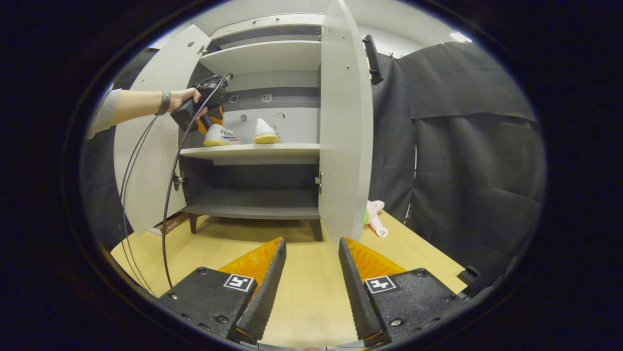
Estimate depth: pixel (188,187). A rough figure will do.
around 417 mm

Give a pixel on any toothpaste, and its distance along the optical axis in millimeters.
not found

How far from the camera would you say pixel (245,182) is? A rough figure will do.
around 653 mm

